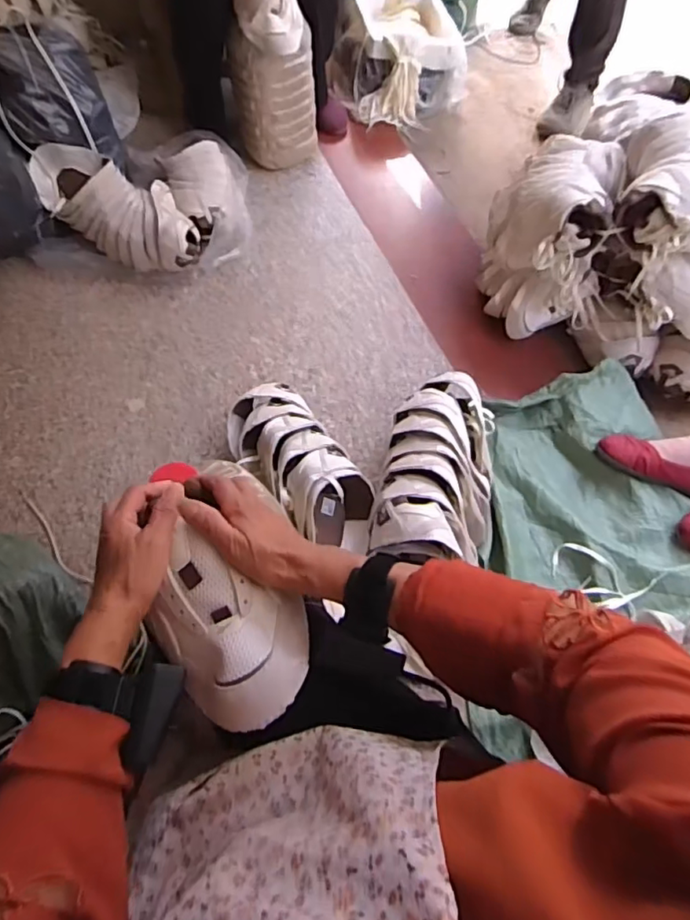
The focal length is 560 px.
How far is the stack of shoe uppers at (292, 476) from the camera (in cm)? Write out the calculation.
Edge pixels: (235, 402), (365, 550)
Actual span ~ 33.9 cm
Apparent span = sqrt((365 - 235)**2 + (550 - 402)**2) = 197 px
Depth = focal length * actual span / apparent span = 560 * 33.9 / 197 = 96.4 cm
